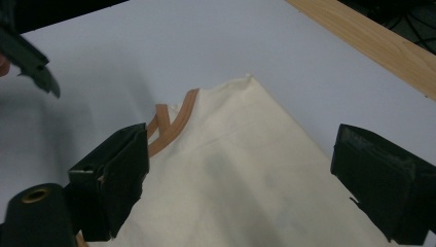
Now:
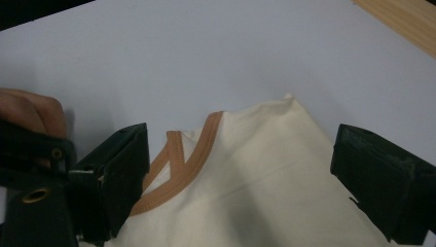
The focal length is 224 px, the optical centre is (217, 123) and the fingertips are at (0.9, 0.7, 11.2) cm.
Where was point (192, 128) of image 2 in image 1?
[175, 102]
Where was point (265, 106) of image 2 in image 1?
[231, 83]
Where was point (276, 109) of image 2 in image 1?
[239, 85]
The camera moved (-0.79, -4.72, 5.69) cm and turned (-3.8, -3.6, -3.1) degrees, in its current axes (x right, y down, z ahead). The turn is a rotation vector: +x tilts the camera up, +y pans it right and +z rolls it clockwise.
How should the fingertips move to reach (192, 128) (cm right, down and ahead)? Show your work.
Same point in image 1: (175, 102)
Lens distortion: small
With the camera's turn undone = (175, 102) rotated by (3.8, 3.6, 3.1) degrees = (191, 85)
Parallax in y = 85 − 128 = -43 px
Pixels from centre = 85 − 123 = -38 px
Depth = (focal length × move down − pixels from centre × move ahead) / parallax = (224 × (-4.72) − (-38) × 5.69) / (-43) = (-1057.28 − (-216.22)) / (-43) = -841.06 / (-43) = 19.6 cm
Right of the camera = (x − centre x) × depth / focal length = (192 − 217) × 19.6 / 224 = -2.2 cm
Down from the camera = (y − centre y) × depth / focal length = (128 − 123) × 19.6 / 224 = 0.4 cm
From the fingertips = (right, down, depth) − fingertips = (-2.2, 0.4, 19.6) − (0.9, 0.7, 11.2) = (-3.1, -0.3, 8.4) cm
If I closed now, would that point be between the fingertips? no
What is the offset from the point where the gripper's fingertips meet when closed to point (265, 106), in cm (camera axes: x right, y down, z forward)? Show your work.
Same point in image 1: (231, 83)
Lens distortion: small
With the camera's turn undone = (231, 83) rotated by (3.8, 3.6, 3.1) degrees = (248, 68)
Parallax in y = 68 − 106 = -38 px
Pixels from centre = 68 − 123 = -55 px
Depth = (focal length × move down − pixels from centre × move ahead) / parallax = (224 × (-4.72) − (-55) × 5.69) / (-38) = (-1057.28 − (-312.95)) / (-38) = -744.33 / (-38) = 19.6 cm
Right of the camera = (x − centre x) × depth / focal length = (265 − 217) × 19.6 / 224 = 4.2 cm
Down from the camera = (y − centre y) × depth / focal length = (106 − 123) × 19.6 / 224 = -1.5 cm
From the fingertips = (right, down, depth) − fingertips = (4.2, -1.5, 19.6) − (0.9, 0.7, 11.2) = (3.3, -2.2, 8.4) cm
If I closed now, would that point be between the fingertips? no
